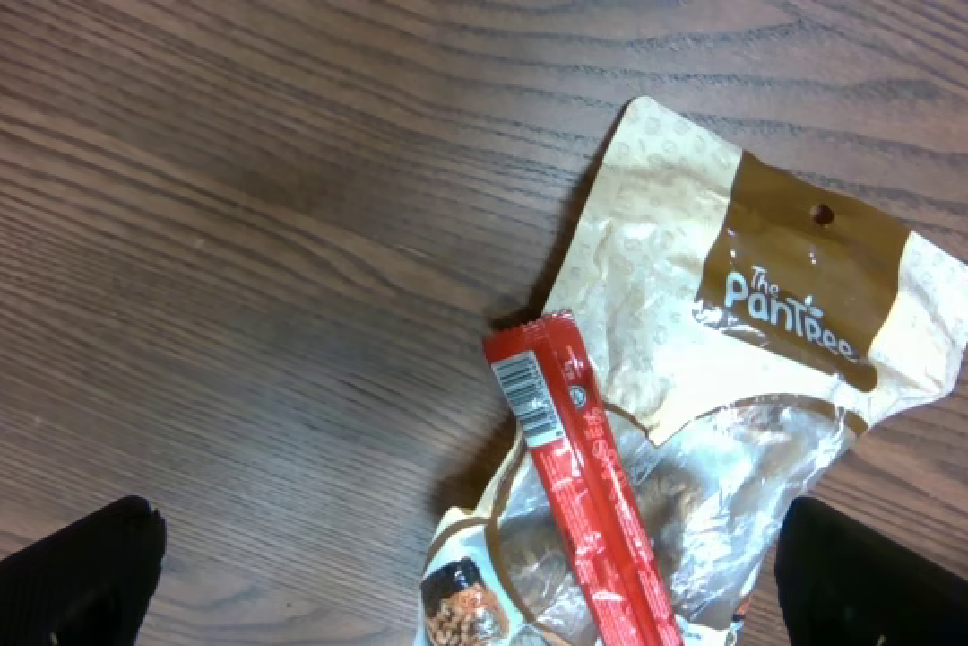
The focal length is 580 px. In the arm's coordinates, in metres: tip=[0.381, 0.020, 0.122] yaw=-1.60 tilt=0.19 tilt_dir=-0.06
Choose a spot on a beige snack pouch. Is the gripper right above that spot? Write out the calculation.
Beige snack pouch: pixel (777, 314)
Where the gripper would land: (455, 326)
Gap right in the picture ≈ 0.106 m
Gap up in the picture ≈ 0.012 m
Picture right, in the arm's axes = (cos(yaw), sin(yaw)) = (cos(-1.60), sin(-1.60)) = (-0.029, -1.000)
Picture up, in the arm's axes = (-sin(yaw), cos(yaw)) = (1.000, -0.029)
Move = gap right × picture right + gap up × picture up = 0.106 × (-0.029, -1.000) + 0.012 × (1.000, -0.029) = (0.009, -0.106) m
Goal = tip + move = (0.381, 0.020) + (0.009, -0.106) = (0.390, -0.086) m
Distance to move = √(0.009² + (-0.106)²) = 0.106 m
Lined up (within 0.02 m)? 0.106 ≥ 0.02, so no
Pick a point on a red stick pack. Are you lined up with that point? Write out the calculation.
Red stick pack: pixel (538, 357)
Where the gripper would land: (455, 326)
Gap right in the picture ≈ 0.028 m
Gap up in the picture ≈ -0.005 m
Picture right, in the arm's axes = (cos(yaw), sin(yaw)) = (cos(-1.60), sin(-1.60)) = (-0.029, -1.000)
Picture up, in the arm's axes = (-sin(yaw), cos(yaw)) = (1.000, -0.029)
Move = gap right × picture right + gap up × picture up = 0.028 × (-0.029, -1.000) + (-0.005) × (1.000, -0.029) = (-0.006, -0.028) m
Goal = tip + move = (0.381, 0.020) + (-0.006, -0.028) = (0.375, -0.008) m
Distance to move = √((-0.006)² + (-0.028)²) = 0.029 m
Lined up (within 0.02 m)? 0.029 ≥ 0.02, so no
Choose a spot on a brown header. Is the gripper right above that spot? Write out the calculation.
Brown header: pixel (802, 266)
Where the gripper would land: (455, 326)
Gap right in the picture ≈ 0.115 m
Gap up in the picture ≈ 0.027 m
Picture right, in the arm's axes = (cos(yaw), sin(yaw)) = (cos(-1.60), sin(-1.60)) = (-0.029, -1.000)
Picture up, in the arm's axes = (-sin(yaw), cos(yaw)) = (1.000, -0.029)
Move = gap right × picture right + gap up × picture up = 0.115 × (-0.029, -1.000) + 0.027 × (1.000, -0.029) = (0.024, -0.116) m
Goal = tip + move = (0.381, 0.020) + (0.024, -0.116) = (0.405, -0.096) m
Distance to move = √(0.024² + (-0.116)²) = 0.118 m
Lined up (within 0.02 m)? 0.118 ≥ 0.02, so no
